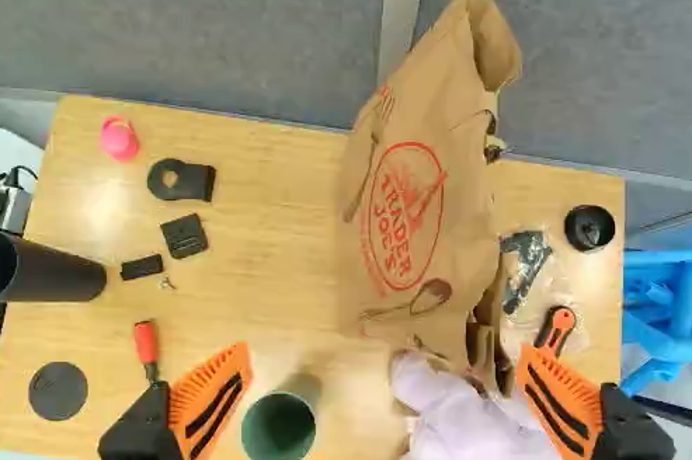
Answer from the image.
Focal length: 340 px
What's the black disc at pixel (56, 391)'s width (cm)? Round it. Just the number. 9
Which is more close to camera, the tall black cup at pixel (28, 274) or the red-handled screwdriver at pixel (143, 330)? tall black cup
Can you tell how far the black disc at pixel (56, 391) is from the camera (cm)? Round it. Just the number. 53
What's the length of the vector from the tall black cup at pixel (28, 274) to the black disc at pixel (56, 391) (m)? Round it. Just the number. 0.24
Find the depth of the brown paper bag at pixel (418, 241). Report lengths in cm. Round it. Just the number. 39
